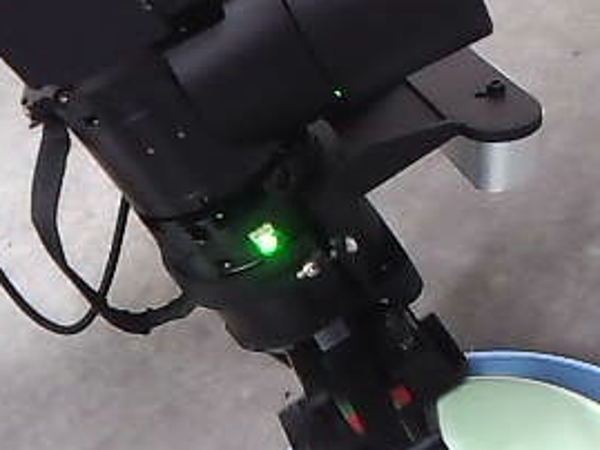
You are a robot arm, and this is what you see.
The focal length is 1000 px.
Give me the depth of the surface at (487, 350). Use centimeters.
45.3 centimeters

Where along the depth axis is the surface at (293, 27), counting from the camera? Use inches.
9.3 inches

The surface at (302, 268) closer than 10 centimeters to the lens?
no

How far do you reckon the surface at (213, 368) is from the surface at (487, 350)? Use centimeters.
13.2 centimeters

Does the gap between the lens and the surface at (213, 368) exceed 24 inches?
no

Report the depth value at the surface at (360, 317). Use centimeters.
31.2 centimeters

